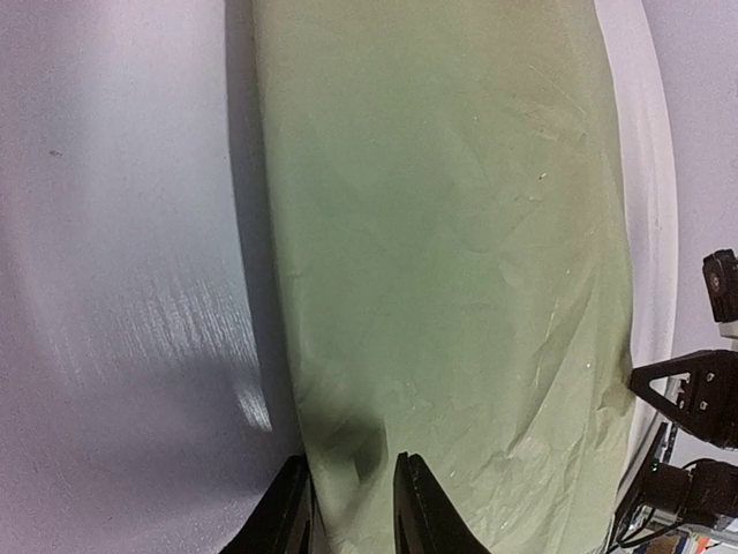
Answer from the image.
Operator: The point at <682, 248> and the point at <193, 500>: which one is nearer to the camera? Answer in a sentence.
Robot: Comparing the point at <682, 248> with the point at <193, 500>, the nearer to the camera is the point at <193, 500>.
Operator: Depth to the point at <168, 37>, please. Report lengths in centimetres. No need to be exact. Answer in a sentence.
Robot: In this image, the depth of the point at <168, 37> is roughly 7 cm.
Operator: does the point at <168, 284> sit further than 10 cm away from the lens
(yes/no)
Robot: no
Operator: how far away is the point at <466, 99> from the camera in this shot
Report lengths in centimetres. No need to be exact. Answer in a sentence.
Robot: The point at <466, 99> appears at a camera distance of 12 cm.
